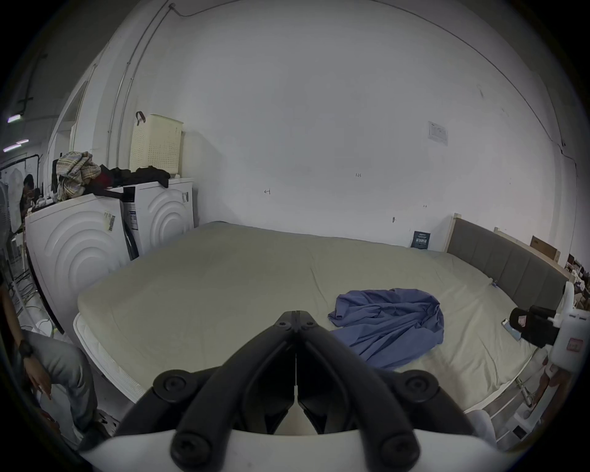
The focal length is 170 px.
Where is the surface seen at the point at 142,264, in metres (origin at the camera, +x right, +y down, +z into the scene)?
(-0.670, 0.123, 0.569)

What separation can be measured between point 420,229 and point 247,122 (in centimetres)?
159.4

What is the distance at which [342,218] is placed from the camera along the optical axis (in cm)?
124.7

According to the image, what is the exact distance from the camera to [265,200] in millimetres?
1273

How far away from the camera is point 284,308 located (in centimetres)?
49.6

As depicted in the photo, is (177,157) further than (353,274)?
Yes

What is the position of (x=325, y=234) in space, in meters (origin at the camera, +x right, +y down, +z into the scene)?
(0.226, -0.020, 1.298)

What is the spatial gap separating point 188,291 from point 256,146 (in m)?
1.08

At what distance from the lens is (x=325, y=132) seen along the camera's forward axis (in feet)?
3.53

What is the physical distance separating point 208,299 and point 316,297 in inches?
13.66

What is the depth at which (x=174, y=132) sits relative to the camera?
3.311ft

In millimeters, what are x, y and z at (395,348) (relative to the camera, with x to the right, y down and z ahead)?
(255, 284, 339)

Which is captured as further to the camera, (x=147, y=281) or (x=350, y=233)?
(x=350, y=233)

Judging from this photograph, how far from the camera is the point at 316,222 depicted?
1.28 meters

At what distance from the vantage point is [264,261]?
2.504ft

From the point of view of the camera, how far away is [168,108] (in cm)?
108.6

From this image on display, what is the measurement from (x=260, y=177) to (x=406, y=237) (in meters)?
1.24

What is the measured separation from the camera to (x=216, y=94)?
3.400 ft

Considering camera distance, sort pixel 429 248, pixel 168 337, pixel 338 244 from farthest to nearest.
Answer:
pixel 429 248
pixel 338 244
pixel 168 337

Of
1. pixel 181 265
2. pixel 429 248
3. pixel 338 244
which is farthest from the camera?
pixel 429 248

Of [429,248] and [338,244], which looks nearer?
[338,244]

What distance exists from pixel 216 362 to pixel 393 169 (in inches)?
56.09

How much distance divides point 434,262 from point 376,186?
0.67 metres
